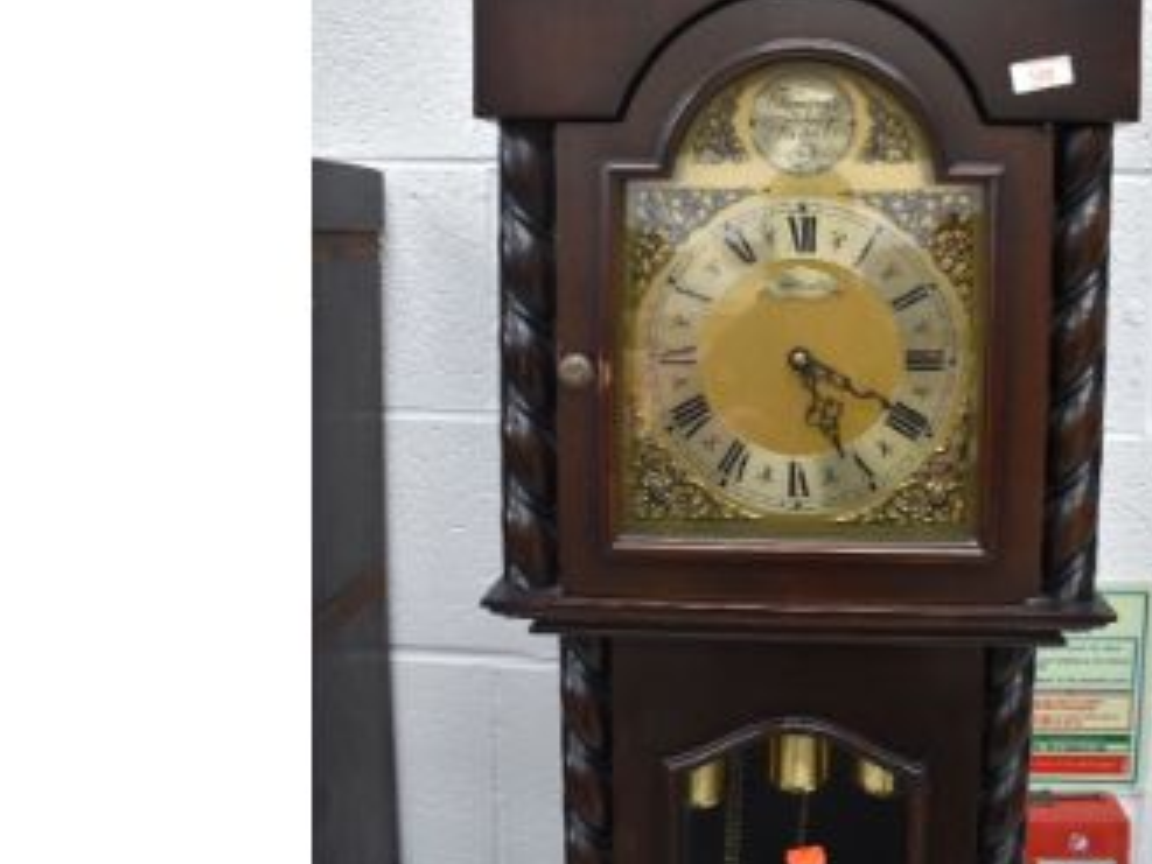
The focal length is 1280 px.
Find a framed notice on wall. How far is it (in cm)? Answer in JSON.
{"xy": [1097, 701], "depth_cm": 117.1}
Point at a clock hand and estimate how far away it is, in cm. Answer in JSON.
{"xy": [828, 404], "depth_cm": 87.5}
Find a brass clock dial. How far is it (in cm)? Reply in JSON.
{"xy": [800, 320], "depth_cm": 87.3}
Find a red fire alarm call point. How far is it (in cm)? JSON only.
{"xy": [1076, 855], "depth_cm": 116.8}
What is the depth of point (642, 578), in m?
0.877
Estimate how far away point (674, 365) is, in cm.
87.5
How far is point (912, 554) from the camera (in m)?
0.870
